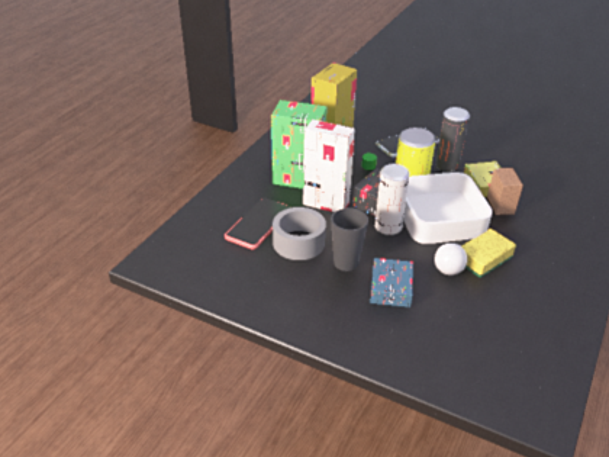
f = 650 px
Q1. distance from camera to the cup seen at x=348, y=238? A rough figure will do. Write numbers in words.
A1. One hundred thirteen centimetres.

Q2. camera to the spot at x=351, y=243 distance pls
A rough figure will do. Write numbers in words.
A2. One hundred fourteen centimetres.

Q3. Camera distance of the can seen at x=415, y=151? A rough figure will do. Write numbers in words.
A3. One hundred thirty-three centimetres.

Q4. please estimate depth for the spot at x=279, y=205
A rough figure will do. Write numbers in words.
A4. One hundred thirty-three centimetres.

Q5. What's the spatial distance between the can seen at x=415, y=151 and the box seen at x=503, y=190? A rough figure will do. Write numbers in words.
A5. Nineteen centimetres.

